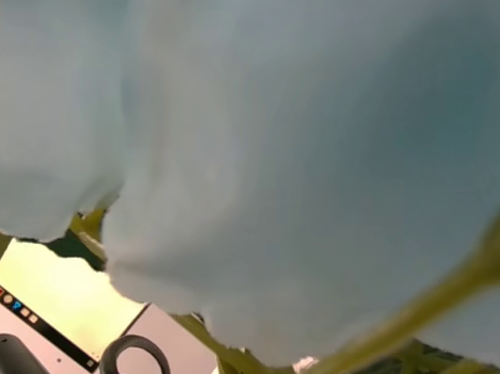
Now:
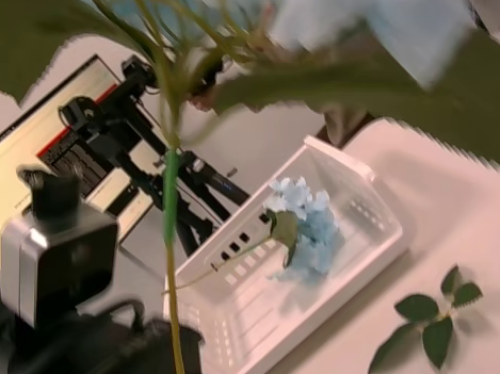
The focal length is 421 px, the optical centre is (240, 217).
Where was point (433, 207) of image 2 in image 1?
out of view
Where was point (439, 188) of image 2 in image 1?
out of view
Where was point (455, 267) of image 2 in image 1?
out of view
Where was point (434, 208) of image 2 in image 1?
out of view
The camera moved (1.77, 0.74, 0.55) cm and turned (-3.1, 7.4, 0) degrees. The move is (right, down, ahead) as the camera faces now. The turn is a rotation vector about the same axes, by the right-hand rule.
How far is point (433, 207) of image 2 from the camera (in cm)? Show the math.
Match in image 1: out of view, so can't triangulate
Depth: about 55.8 cm
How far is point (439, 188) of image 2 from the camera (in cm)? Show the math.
Match in image 1: out of view, so can't triangulate
Depth: about 57.6 cm
